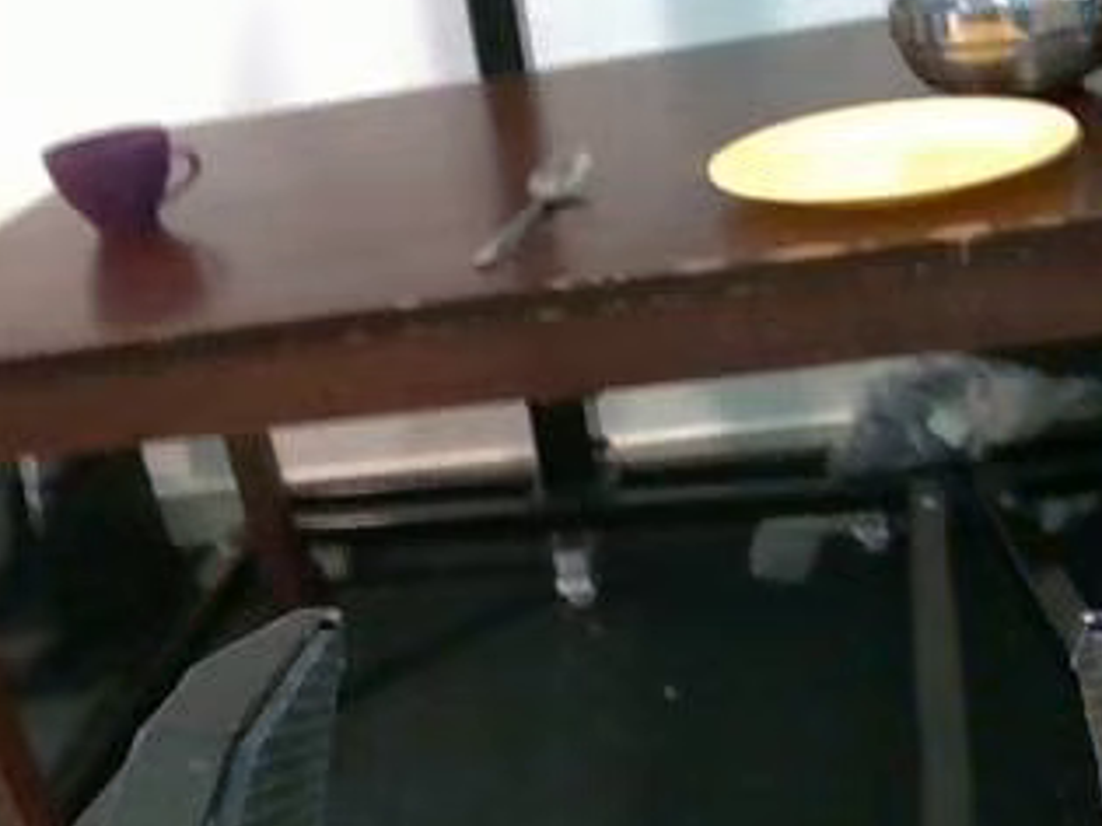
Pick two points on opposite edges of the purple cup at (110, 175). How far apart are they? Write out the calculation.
Real size ≈ 7.5 cm
Opposite edges: (79, 212), (152, 127)
Size in pixels = √((152 - 79)² + (212 - 127)²) = 112 px
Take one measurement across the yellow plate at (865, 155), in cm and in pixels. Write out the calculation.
Real size ≈ 19.5 cm
Opposite edges: (708, 173), (1080, 132)
Size in pixels = √((1080 - 708)² + (173 - 132)²) = 374 px
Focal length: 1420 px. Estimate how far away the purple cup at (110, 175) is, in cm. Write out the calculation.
Distance = focal length × real size / size in pixels = 1420 × 7.5 / 112 = 95.1 cm
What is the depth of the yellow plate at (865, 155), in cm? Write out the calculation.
Distance = focal length × real size / size in pixels = 1420 × 19.5 / 374 = 74.0 cm
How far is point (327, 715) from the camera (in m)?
0.103
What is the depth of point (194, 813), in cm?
8.1
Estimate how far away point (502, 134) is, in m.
1.026
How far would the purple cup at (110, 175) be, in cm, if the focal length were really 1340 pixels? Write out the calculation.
Distance = focal length × real size / size in pixels = 1340 × 7.5 / 112 = 89.7 cm
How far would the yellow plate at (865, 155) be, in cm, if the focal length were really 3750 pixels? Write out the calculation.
Distance = focal length × real size / size in pixels = 3750 × 19.5 / 374 = 195.5 cm
